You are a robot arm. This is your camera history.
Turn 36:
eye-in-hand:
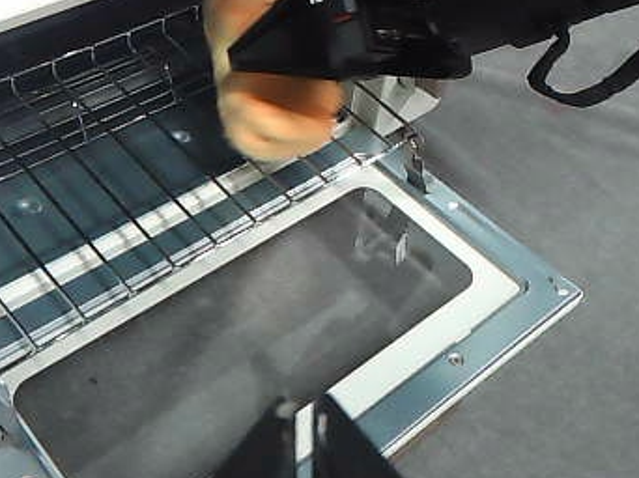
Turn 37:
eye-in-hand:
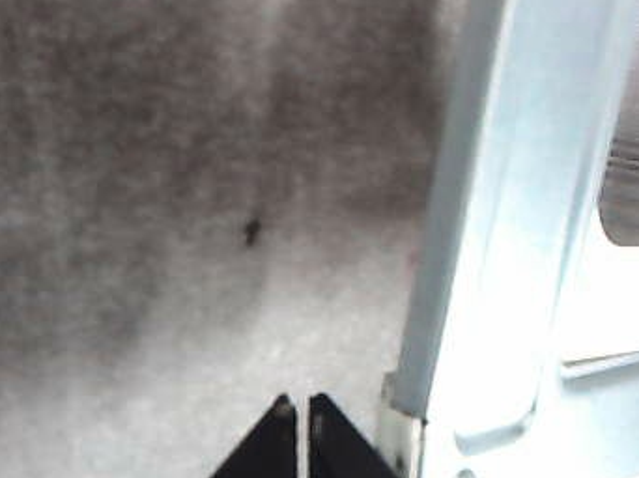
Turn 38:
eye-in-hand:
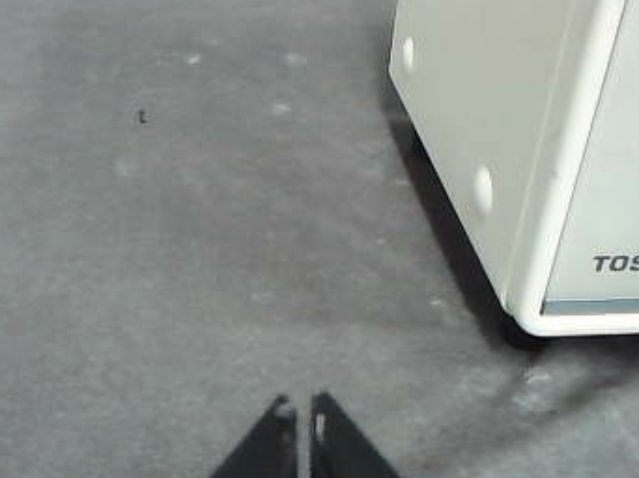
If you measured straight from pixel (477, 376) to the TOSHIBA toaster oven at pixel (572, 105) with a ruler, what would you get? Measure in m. Approx. 0.109 meters.
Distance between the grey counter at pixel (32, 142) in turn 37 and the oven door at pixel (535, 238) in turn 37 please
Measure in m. Approx. 0.066 meters.
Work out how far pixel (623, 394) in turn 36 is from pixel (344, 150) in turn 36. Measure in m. Approx. 0.201 meters.
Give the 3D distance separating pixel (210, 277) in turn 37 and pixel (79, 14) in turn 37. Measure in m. Approx. 0.047 meters.
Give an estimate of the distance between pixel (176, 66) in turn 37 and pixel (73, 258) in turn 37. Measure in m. Approx. 0.031 meters.
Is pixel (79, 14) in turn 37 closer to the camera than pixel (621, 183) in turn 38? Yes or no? Yes.
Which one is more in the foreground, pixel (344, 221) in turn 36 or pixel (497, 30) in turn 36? Pixel (497, 30) in turn 36.
